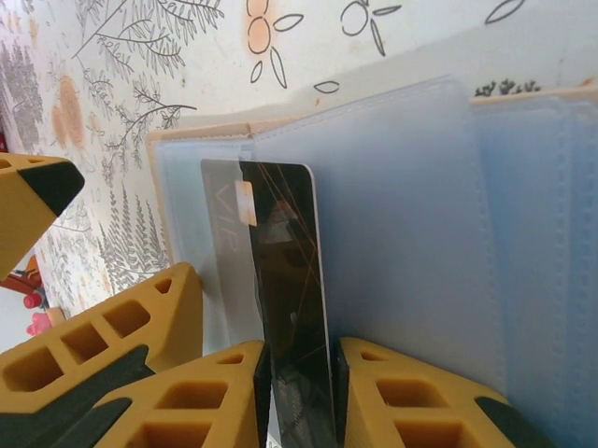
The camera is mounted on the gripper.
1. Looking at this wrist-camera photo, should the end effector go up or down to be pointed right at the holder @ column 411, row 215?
up
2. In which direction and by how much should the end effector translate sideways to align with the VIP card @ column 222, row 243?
left 2.5 cm
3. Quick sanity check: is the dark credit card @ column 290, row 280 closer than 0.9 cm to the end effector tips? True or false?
false
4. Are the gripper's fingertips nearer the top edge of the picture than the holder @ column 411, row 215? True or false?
false
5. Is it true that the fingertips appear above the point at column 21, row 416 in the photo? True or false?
true
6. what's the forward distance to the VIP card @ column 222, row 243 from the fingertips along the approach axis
3.5 cm
